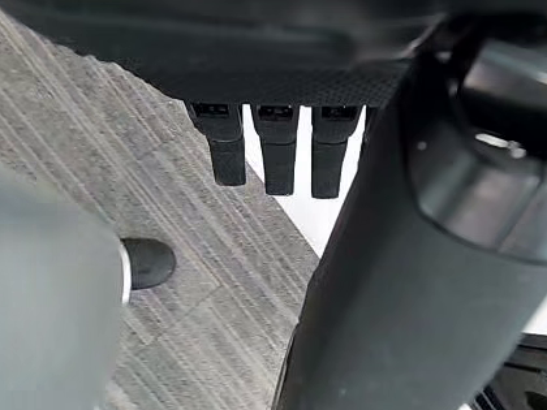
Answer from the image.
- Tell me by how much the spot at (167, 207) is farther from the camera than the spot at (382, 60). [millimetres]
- Around 486 millimeters
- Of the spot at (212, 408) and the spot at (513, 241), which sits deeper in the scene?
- The spot at (212, 408)
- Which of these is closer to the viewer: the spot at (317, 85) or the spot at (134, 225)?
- The spot at (317, 85)
